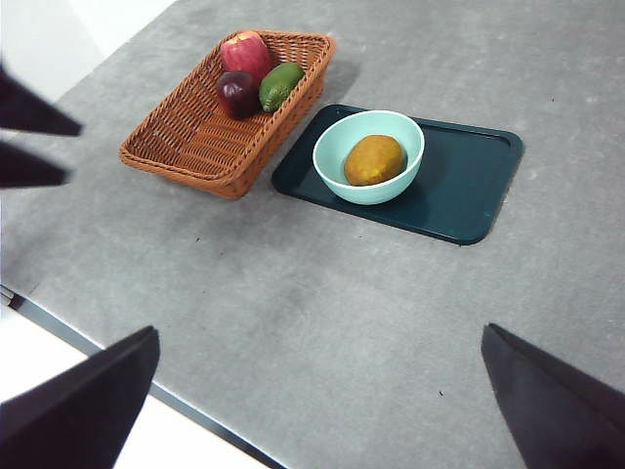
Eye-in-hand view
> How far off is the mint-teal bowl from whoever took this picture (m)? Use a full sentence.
Measured from the camera, the mint-teal bowl is 0.506 m away.
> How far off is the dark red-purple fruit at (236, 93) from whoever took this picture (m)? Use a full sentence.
Measured from the camera, the dark red-purple fruit at (236, 93) is 0.591 m away.
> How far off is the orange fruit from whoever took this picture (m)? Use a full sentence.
Measured from the camera, the orange fruit is 0.478 m away.
